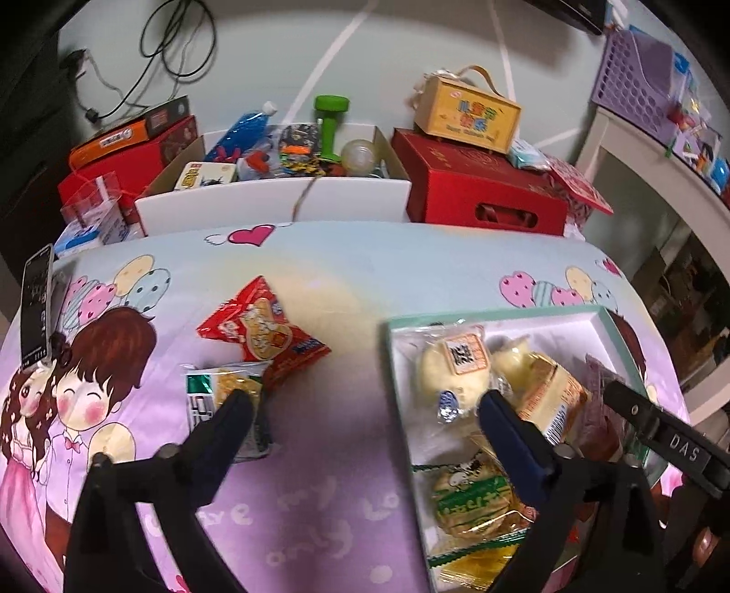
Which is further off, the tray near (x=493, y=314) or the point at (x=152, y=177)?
The point at (x=152, y=177)
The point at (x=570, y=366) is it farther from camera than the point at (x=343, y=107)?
No
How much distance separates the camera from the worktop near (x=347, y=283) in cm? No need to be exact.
27 centimeters
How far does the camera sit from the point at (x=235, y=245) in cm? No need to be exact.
29 centimeters
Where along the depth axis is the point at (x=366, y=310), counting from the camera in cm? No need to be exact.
26 centimeters
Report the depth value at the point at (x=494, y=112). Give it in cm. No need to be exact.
42 centimeters
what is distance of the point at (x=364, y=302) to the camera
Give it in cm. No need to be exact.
26 centimeters
